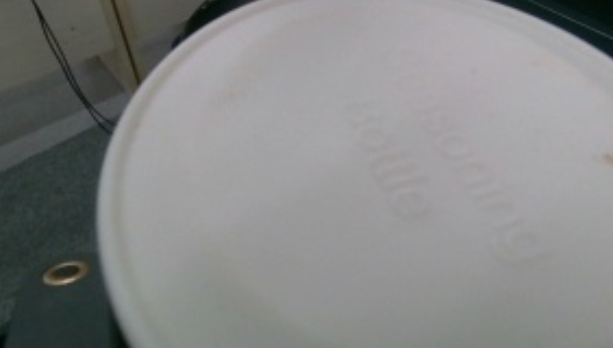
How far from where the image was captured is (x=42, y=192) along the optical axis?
174.9cm

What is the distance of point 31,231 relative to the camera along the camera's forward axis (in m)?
1.634

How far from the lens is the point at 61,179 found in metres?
1.793

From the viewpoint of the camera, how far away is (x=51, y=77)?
198.1cm

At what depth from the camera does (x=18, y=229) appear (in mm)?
1638

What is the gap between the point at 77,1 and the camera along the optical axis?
6.147ft

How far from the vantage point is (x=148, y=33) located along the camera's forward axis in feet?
7.035
